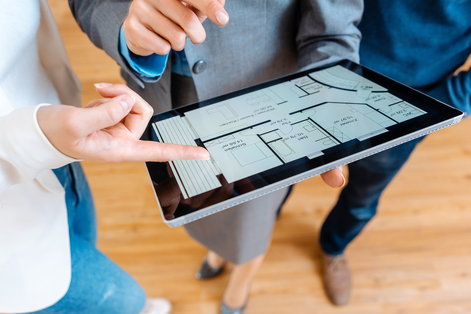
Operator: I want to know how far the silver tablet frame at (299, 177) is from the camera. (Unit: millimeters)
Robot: Approximately 283 millimeters
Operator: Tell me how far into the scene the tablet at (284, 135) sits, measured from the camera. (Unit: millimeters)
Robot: Approximately 314 millimeters
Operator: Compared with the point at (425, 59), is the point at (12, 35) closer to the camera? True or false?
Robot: True
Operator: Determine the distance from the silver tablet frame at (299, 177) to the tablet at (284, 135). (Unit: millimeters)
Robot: Approximately 49 millimeters
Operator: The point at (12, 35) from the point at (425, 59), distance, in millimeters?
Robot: Approximately 496 millimeters
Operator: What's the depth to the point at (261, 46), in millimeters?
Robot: Approximately 406 millimeters
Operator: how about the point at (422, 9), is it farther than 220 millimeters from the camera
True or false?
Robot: True
